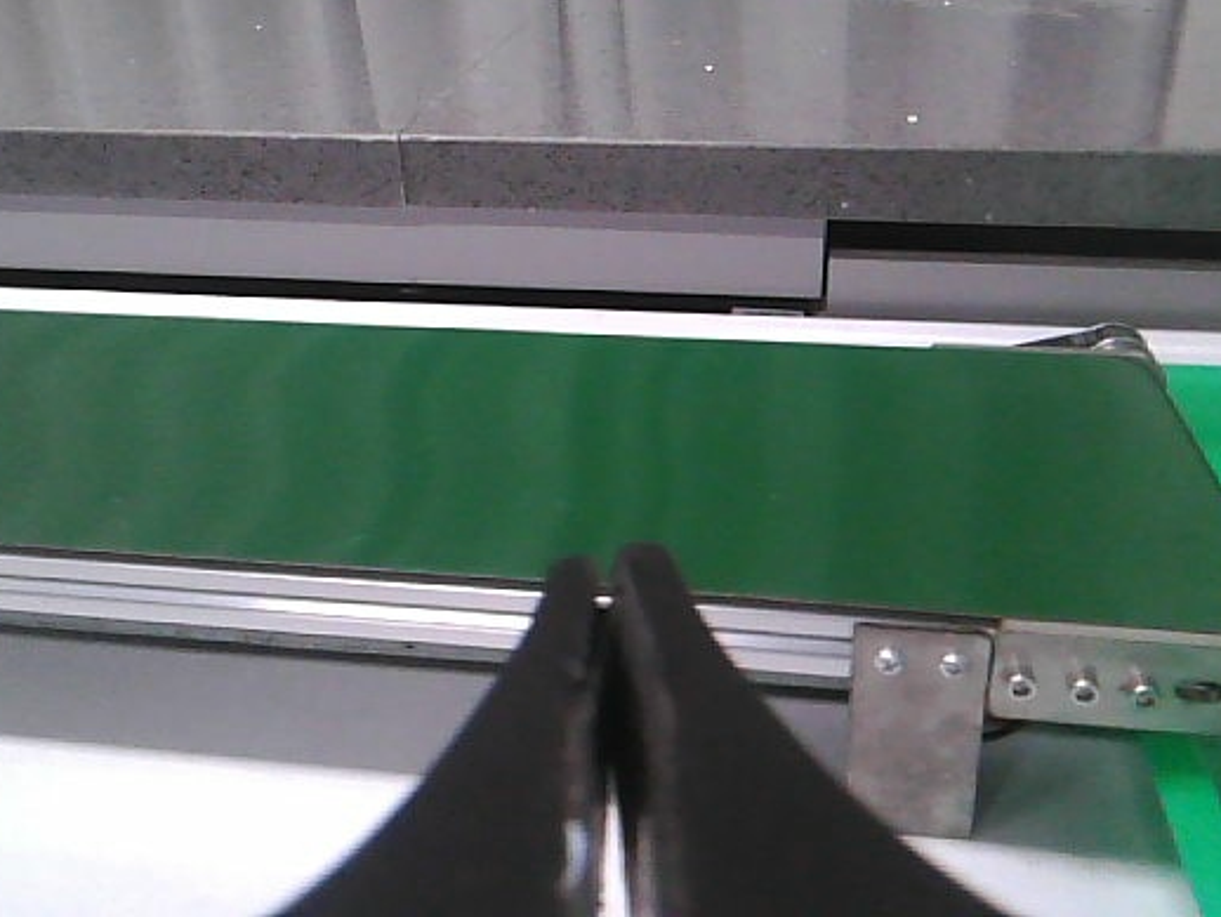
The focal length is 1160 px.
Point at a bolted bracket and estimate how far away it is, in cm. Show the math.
Pixel: (918, 706)
Endpoints: (853, 726), (980, 734)
Span in pixels = sqrt((980 - 853)^2 + (734 - 726)^2) = 127 px
True span ≈ 3.2 cm
Distance = focal length * true span / span in pixels = 1160 * 3.2 / 127 = 29.2 cm
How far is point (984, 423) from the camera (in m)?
0.380
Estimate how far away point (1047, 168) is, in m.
0.556
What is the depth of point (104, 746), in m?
0.357
